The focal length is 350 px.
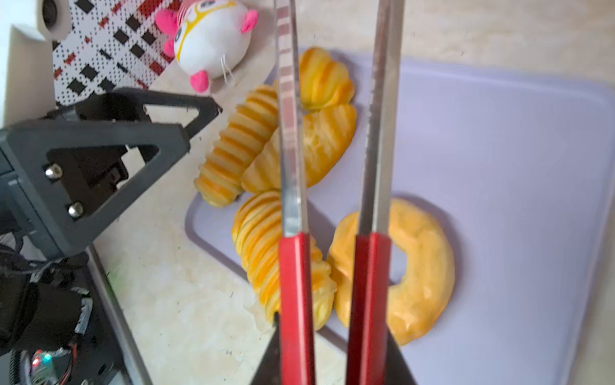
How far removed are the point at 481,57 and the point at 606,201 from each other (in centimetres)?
16.9

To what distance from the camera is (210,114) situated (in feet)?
0.935

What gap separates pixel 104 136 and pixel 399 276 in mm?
228

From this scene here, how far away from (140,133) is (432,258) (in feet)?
0.676

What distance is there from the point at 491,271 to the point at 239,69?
0.419 m

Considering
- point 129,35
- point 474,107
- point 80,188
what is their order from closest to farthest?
1. point 80,188
2. point 474,107
3. point 129,35

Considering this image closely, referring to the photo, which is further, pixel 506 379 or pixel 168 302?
pixel 168 302

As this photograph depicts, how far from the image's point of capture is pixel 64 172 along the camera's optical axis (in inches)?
7.36

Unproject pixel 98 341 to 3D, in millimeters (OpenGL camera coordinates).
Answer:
(-227, -149, -414)

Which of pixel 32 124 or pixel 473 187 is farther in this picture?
pixel 473 187

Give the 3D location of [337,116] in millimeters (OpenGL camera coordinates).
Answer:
(32, 74, -346)

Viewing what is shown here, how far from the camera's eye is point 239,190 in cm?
39.5

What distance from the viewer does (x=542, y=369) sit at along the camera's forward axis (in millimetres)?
224

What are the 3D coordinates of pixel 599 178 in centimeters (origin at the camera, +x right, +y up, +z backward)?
(21.7, 1.0, -24.2)

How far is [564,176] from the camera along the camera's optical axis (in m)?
0.254

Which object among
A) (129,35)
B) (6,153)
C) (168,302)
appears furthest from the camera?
(129,35)

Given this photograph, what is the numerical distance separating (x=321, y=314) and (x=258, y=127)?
8.17 inches

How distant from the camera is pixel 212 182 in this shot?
38.5cm

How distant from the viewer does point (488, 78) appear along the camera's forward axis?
31.1 centimetres

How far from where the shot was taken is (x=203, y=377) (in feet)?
1.140

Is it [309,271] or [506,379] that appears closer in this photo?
[309,271]

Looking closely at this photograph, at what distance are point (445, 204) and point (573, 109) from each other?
5.02 inches

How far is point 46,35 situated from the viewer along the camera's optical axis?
0.207 meters
